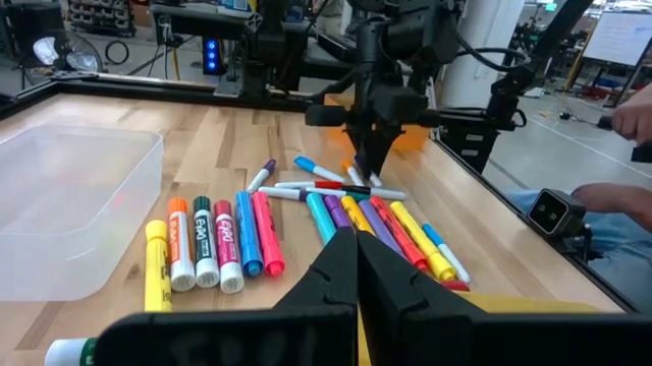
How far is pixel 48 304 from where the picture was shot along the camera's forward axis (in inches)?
9.47

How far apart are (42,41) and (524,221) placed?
4.44 metres

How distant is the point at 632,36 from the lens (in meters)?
3.47

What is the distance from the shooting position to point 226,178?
17.61 inches

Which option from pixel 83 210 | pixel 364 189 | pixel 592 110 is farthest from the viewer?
pixel 592 110

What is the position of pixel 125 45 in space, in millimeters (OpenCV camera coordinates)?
(-2422, -1679, 3892)

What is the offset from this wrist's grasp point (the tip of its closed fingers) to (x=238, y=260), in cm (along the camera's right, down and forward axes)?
(-8.9, 4.7, 17.9)

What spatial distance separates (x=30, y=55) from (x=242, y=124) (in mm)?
4062

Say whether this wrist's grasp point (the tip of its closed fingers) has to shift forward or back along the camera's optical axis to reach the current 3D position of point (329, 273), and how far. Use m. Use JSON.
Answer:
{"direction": "back", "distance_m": 0.037}

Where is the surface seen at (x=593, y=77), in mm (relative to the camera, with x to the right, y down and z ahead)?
(3231, -1322, 3985)

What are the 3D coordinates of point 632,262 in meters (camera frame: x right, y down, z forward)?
(0.385, 0.098, 0.415)

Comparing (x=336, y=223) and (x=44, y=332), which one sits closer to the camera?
(x=44, y=332)

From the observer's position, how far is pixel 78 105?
0.61 meters

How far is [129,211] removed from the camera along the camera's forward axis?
0.971ft

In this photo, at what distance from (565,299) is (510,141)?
336.6cm

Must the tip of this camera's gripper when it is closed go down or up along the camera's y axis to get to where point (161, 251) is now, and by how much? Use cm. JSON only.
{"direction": "down", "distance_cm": 3.8}

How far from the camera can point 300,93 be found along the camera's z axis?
83.1 centimetres

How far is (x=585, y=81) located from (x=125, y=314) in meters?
5.25

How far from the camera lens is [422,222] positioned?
413 mm

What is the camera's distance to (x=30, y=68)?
10.932ft

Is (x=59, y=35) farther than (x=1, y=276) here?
Yes

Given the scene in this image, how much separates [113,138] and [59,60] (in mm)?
4082

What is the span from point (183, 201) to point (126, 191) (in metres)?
0.08

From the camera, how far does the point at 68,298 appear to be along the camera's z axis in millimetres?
244

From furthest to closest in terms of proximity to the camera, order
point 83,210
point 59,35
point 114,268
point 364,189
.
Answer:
point 59,35 → point 364,189 → point 83,210 → point 114,268

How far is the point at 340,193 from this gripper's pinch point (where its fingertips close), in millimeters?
306

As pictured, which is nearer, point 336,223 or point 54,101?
point 336,223
